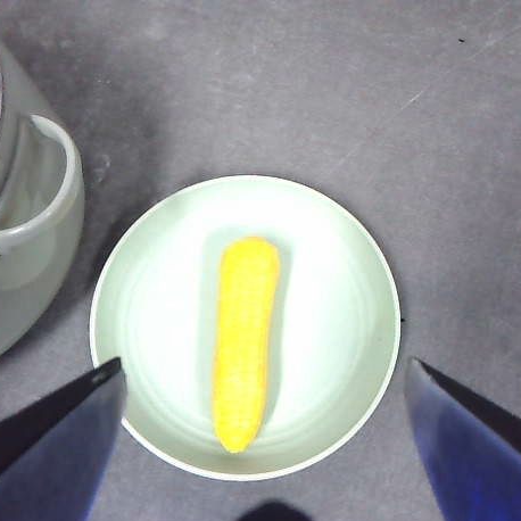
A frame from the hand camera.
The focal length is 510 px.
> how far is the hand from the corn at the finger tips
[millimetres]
Measured at the fingertips, my distance to the corn is 179 mm.
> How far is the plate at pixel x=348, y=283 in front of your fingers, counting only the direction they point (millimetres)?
The forward distance from the fingertips along the gripper's pointing direction to the plate is 213 mm.
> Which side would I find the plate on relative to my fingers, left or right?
The plate is positioned to the gripper's right.
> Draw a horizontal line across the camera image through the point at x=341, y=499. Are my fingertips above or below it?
In the camera image, the fingertips are above the point at x=341, y=499.
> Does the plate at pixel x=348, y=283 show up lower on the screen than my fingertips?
No.
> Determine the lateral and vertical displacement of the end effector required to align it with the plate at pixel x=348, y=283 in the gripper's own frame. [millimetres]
To line the gripper up with the plate at pixel x=348, y=283 in its own frame, it should move 58 mm to the right and 64 mm down.
